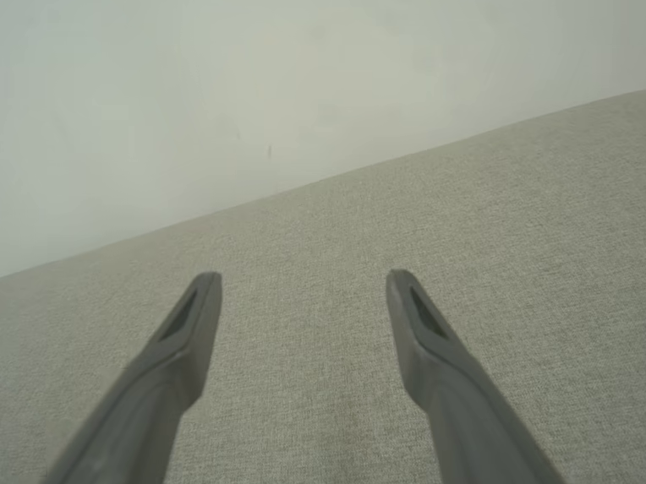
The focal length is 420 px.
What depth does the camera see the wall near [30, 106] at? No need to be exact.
59 cm
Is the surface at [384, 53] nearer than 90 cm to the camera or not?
Yes
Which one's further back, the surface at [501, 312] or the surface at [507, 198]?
The surface at [507, 198]
